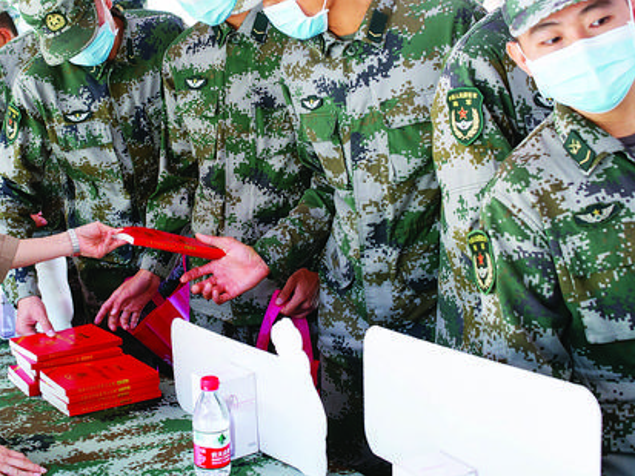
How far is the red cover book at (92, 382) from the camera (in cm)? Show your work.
Endpoints: (40, 390), (157, 371)
Actual span ≈ 30.8 cm
Apparent span = √((157 − 40)² + (390 − 371)²) = 119 px
Focal length ≈ 850 px
Distance from the camera = focal length × actual span ÷ apparent span = 850 × 30.8 ÷ 119 = 220.0 cm
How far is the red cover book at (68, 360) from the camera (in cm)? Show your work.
Endpoints: (16, 359), (123, 353)
Actual span ≈ 29.8 cm
Apparent span = √((123 − 16)² + (359 − 353)²) = 107 px
Distance from the camera = focal length × actual span ÷ apparent span = 850 × 29.8 ÷ 107 = 236.7 cm
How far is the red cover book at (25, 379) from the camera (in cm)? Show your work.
Endpoints: (7, 369), (40, 394)
Actual span ≈ 11.3 cm
Apparent span = √((40 − 7)² + (394 − 369)²) = 41 px
Distance from the camera = focal length × actual span ÷ apparent span = 850 × 11.3 ÷ 41 = 234.3 cm
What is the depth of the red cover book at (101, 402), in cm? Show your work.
Endpoints: (43, 399), (161, 393)
Actual span ≈ 30.0 cm
Apparent span = √((161 − 43)² + (399 − 393)²) = 118 px
Distance from the camera = focal length × actual span ÷ apparent span = 850 × 30.0 ÷ 118 = 216.1 cm
